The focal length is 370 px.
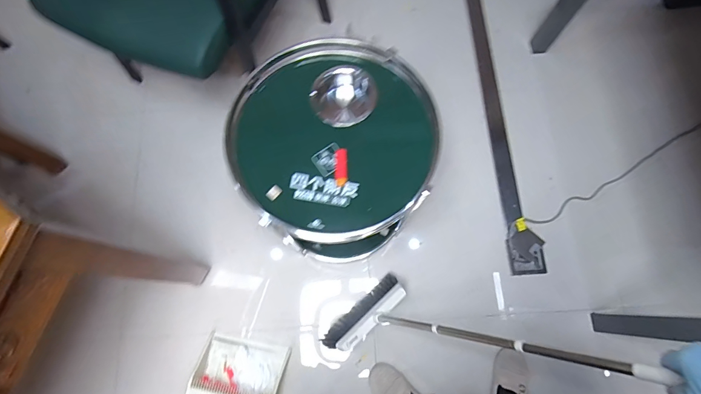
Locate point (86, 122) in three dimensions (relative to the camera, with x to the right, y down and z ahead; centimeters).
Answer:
(-102.2, -29.0, 142.9)

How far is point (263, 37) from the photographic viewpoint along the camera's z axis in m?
1.46

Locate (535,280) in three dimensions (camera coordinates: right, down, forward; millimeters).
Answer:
(652, 294, 1300)

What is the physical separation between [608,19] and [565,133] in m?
0.44

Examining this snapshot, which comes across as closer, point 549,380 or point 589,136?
point 549,380

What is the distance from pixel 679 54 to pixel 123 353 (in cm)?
230.2

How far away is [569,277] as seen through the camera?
49.83 inches

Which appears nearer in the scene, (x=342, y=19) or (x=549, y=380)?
(x=549, y=380)

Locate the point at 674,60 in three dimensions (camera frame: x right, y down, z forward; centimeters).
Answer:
(125.6, -53.0, 143.1)

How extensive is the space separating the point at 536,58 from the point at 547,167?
0.48 m

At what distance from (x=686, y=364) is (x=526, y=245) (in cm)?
89.1

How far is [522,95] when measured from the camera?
4.854 feet

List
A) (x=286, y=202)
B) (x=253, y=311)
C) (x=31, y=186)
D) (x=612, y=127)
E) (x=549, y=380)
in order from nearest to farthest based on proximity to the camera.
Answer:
(x=286, y=202)
(x=549, y=380)
(x=31, y=186)
(x=612, y=127)
(x=253, y=311)

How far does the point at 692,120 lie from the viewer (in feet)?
4.64

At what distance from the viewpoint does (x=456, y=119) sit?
1.45 metres

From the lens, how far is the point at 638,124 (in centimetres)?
142.6

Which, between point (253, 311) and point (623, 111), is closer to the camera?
point (623, 111)

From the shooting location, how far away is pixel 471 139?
1.42 meters

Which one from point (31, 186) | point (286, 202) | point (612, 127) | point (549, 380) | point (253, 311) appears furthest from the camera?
point (253, 311)

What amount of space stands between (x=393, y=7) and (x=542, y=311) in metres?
1.31

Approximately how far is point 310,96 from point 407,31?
0.94 m

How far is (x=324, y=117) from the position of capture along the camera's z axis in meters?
0.86

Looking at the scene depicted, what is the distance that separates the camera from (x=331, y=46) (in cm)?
82.3
